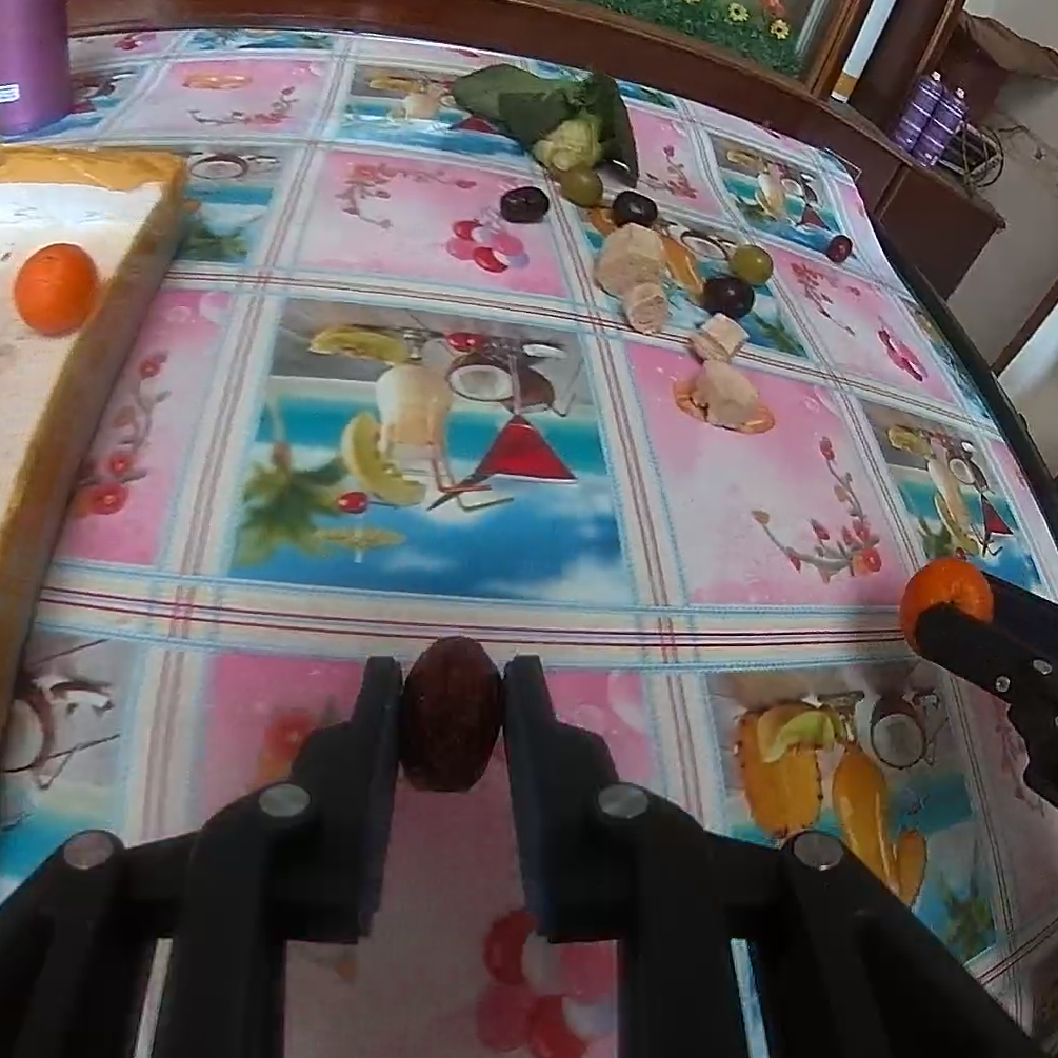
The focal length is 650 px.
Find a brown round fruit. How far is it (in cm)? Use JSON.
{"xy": [450, 698], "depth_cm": 10.8}
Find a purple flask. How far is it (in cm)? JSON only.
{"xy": [17, 47], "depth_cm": 26.7}
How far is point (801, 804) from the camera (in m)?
0.165
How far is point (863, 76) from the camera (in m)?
1.064
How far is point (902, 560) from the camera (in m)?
0.234
